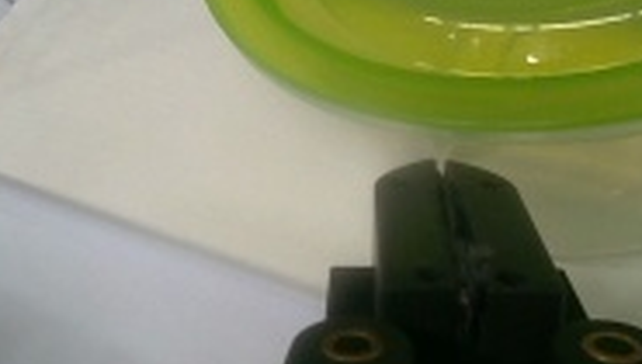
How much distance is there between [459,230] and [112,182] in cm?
12.1

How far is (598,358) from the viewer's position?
6.9 cm

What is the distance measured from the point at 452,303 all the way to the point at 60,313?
0.454 ft

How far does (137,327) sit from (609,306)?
10.7 centimetres

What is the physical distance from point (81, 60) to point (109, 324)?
81 millimetres

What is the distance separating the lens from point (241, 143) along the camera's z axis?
0.595 feet

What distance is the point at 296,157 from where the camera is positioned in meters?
0.173

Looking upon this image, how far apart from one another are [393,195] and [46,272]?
13.1cm

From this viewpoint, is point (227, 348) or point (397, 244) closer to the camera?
point (397, 244)

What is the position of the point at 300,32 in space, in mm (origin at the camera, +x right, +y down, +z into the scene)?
(-3, -20, 102)

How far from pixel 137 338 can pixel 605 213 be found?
4.25 inches

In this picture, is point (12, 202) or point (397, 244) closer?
point (397, 244)

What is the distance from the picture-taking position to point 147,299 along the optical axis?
0.600 feet

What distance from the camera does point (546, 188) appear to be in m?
0.146

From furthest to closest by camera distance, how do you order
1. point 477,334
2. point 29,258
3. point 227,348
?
point 29,258 → point 227,348 → point 477,334

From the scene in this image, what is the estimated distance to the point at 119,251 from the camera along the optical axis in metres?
0.195

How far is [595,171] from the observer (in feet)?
0.475

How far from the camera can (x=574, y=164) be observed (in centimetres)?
14.7

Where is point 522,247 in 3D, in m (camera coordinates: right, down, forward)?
(0.022, 0.007, 0.082)

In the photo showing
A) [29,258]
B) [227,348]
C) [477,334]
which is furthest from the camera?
[29,258]

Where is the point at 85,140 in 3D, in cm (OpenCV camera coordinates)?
(-6.1, -1.1, 20.1)

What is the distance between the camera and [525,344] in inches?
2.97
